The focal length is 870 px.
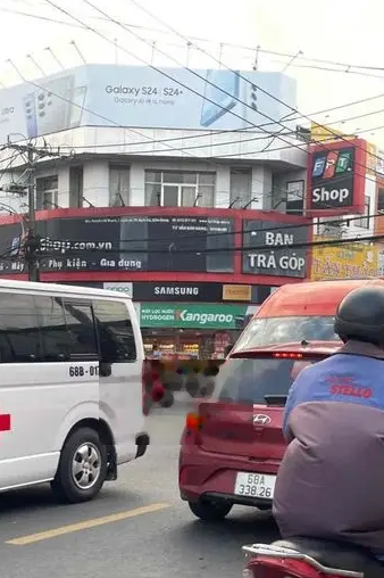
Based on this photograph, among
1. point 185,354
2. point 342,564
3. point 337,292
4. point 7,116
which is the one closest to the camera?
point 342,564

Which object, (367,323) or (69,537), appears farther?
(69,537)

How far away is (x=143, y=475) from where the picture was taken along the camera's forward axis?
973 centimetres

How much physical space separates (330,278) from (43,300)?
110 feet

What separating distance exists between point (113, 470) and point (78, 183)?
32245 mm

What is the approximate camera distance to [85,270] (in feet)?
120

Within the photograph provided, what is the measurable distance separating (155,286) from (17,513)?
29.0m

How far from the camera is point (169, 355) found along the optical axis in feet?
112

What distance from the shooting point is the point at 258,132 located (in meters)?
38.8

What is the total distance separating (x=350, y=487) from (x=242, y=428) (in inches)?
148

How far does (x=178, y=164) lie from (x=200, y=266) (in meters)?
5.43

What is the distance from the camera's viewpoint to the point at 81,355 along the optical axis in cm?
820

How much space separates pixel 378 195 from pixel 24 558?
42080 mm

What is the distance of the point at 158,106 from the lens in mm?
39089

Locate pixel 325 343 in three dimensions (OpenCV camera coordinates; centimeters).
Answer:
(110, 45, 718)

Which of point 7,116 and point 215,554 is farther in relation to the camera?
point 7,116

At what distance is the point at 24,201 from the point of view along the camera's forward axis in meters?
40.5

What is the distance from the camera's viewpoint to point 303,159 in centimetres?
3990

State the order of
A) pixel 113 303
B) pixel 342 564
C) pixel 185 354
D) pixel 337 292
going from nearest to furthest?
pixel 342 564, pixel 113 303, pixel 337 292, pixel 185 354

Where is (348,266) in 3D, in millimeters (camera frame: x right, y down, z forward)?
(7292, -996, 41267)

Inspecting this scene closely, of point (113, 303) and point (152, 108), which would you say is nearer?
point (113, 303)

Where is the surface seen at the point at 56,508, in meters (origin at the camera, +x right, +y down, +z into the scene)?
(-1.22, 1.96, 7.68)

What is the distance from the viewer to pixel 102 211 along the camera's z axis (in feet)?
122
